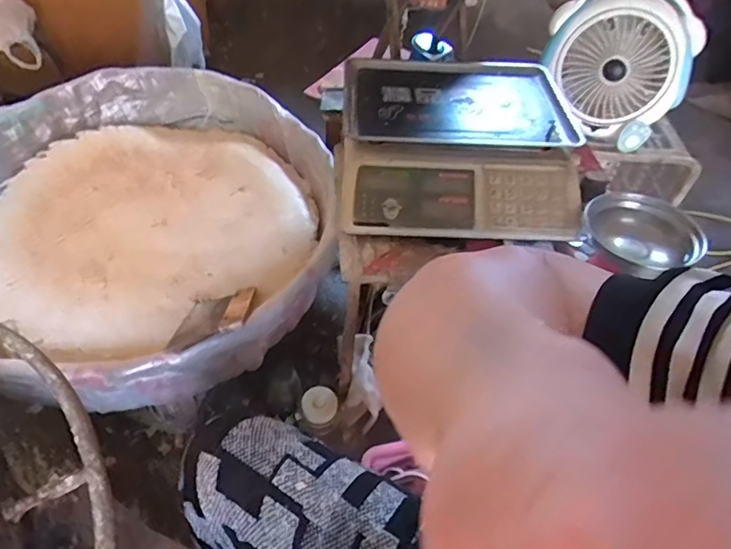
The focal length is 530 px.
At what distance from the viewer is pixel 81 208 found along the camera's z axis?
1.01 metres

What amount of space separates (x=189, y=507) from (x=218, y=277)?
17.87 inches

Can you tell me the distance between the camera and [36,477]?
3.408 ft

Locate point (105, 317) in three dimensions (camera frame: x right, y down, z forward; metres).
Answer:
(-0.422, 0.070, 0.853)

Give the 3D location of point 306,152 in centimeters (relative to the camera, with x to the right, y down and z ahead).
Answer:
(-12.5, -25.9, 111.6)

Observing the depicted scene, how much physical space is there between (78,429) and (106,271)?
1.393 feet

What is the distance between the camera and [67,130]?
114.8 centimetres

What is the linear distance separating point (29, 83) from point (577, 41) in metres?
1.58

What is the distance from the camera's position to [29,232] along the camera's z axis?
954mm

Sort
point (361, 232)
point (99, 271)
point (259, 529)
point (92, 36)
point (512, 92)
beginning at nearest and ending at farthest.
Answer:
point (259, 529)
point (361, 232)
point (512, 92)
point (99, 271)
point (92, 36)

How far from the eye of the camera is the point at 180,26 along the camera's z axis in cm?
153.9

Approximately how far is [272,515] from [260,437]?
7.9cm

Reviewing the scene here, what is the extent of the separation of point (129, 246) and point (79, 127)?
397 mm

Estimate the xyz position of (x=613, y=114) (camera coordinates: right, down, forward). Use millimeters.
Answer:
(493, -319, 1043)

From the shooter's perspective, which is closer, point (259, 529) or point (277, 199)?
point (259, 529)

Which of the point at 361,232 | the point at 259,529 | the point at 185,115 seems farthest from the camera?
the point at 185,115

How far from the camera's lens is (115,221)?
3.276 ft

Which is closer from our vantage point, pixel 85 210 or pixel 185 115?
pixel 85 210

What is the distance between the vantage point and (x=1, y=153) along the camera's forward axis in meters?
1.07

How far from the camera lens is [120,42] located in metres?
1.62

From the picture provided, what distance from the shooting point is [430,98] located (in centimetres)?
79.7

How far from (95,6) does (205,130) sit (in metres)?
0.71
